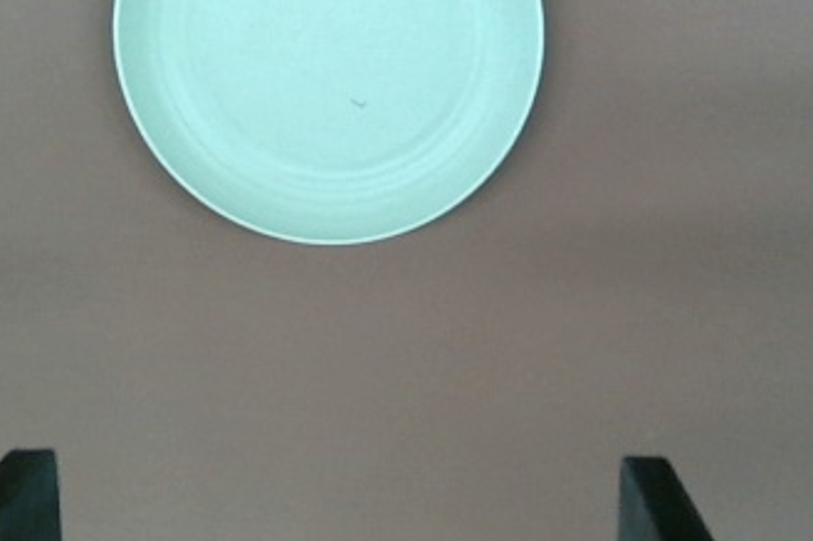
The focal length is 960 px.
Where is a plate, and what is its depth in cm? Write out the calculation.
Location: (332, 3)
Edges: (114, 30), (542, 30)
Span in the image = 542 - 114 = 428 px
Actual span: about 22.7 cm
Depth = focal length * actual span / span in the image = 960 * 22.7 / 428 = 50.9 cm
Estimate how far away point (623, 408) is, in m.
0.569
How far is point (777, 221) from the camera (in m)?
0.545
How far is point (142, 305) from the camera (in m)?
0.557
